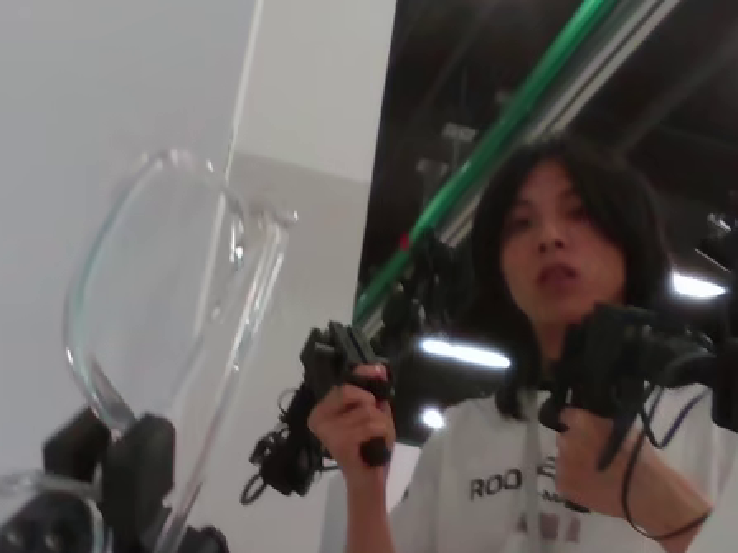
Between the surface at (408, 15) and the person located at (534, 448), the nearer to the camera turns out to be the person located at (534, 448).
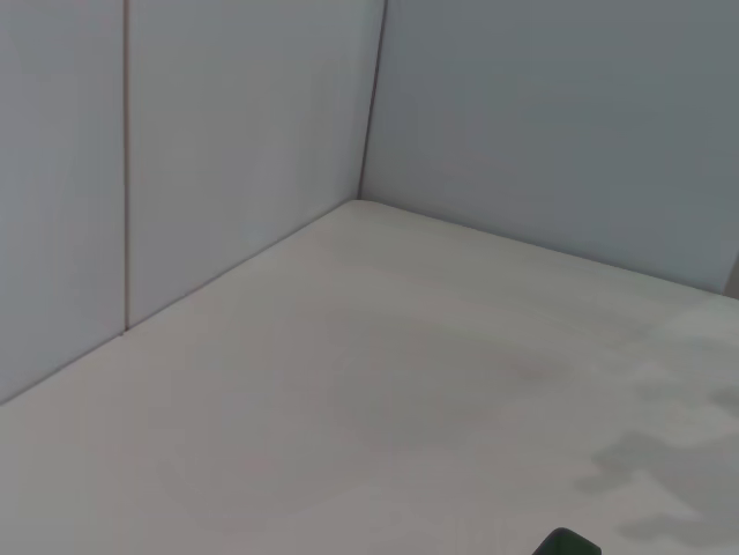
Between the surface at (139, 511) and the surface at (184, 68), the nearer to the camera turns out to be the surface at (139, 511).
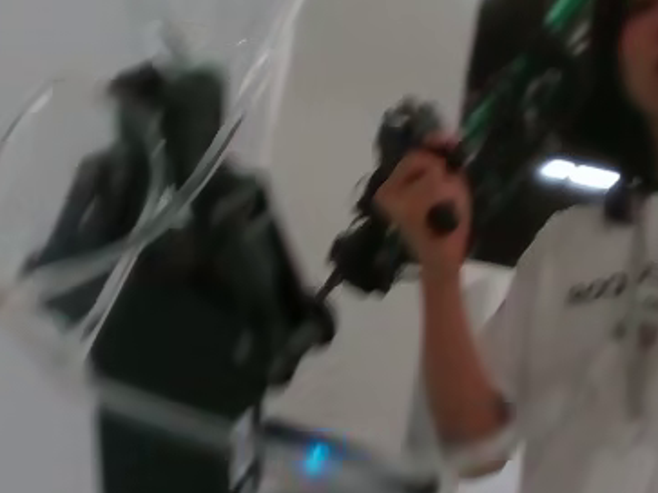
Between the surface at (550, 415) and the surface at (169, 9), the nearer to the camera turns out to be the surface at (169, 9).
